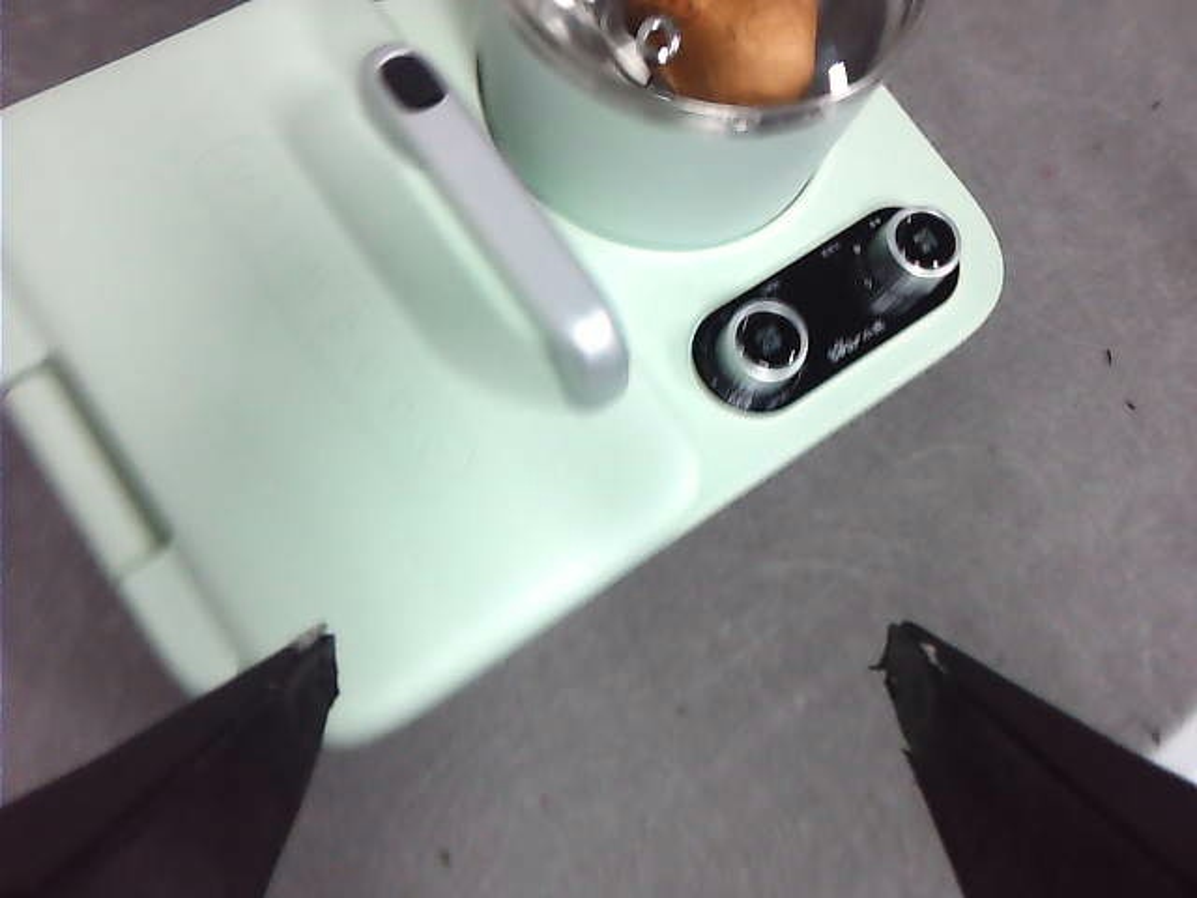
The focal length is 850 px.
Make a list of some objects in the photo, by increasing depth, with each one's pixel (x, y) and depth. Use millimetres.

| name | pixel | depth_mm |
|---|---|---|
| mint green sandwich maker | [287, 354] | 287 |
| brown bread roll | [760, 53] | 292 |
| mint green metal pot | [627, 161] | 296 |

